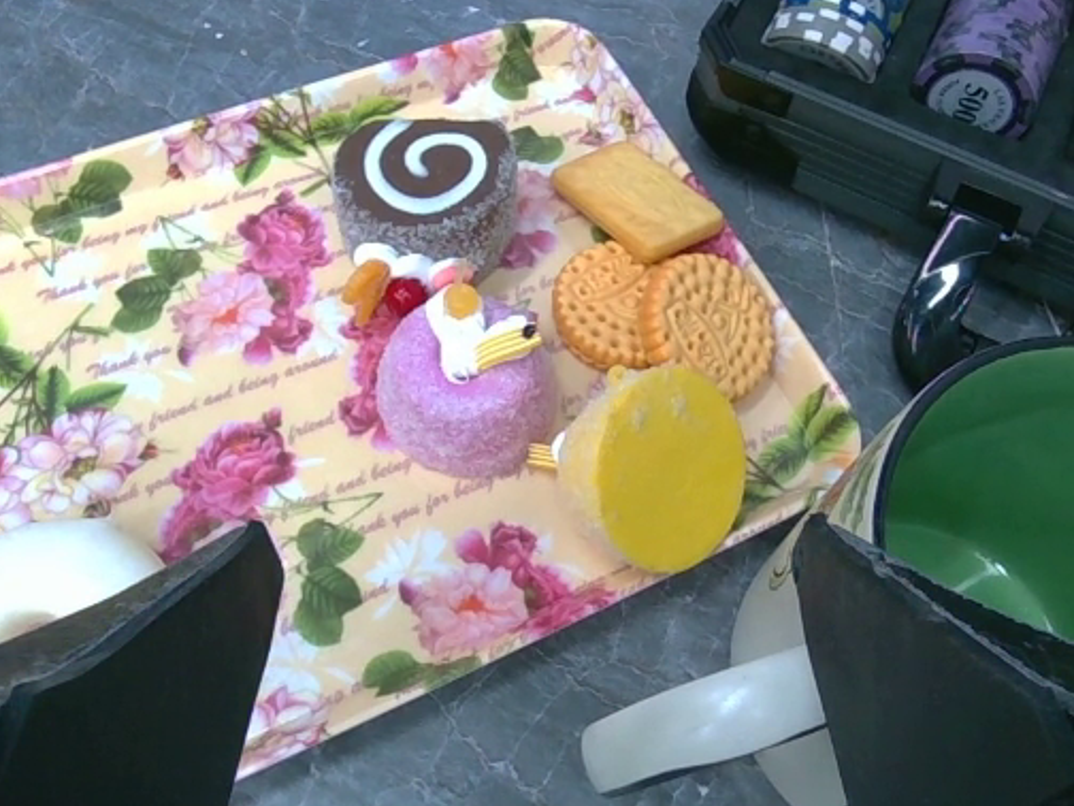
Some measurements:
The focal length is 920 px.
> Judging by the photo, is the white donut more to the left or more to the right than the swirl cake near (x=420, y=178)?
left
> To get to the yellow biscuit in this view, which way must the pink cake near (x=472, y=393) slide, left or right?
right
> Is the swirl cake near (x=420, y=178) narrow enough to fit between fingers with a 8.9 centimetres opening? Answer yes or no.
yes
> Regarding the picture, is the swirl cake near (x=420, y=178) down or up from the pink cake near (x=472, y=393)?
up
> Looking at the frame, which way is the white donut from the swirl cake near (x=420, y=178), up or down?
down
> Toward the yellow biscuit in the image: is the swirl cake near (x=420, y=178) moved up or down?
down
